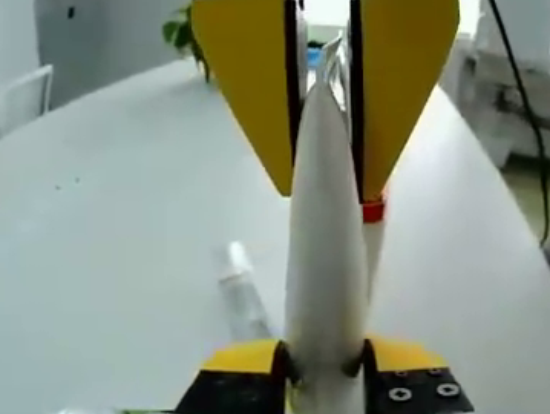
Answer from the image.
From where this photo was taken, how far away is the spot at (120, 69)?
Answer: Approximately 253.5 centimetres
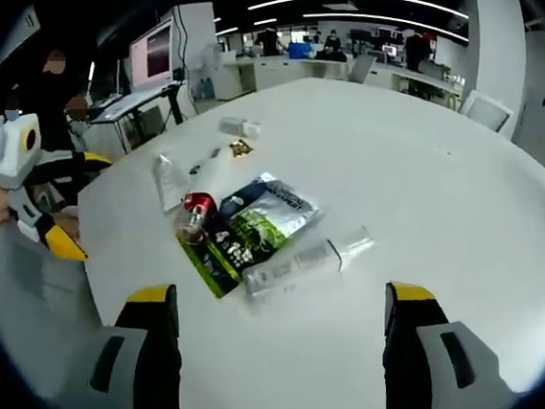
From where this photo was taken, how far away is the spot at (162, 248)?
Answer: Approximately 22.2 centimetres
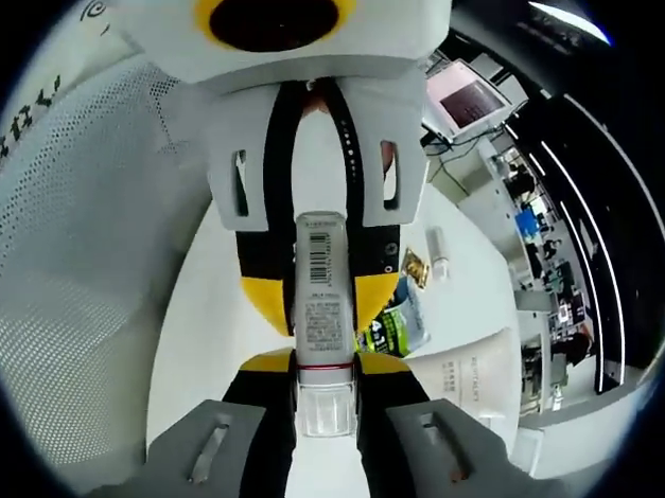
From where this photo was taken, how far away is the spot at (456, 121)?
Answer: Approximately 49.9 centimetres
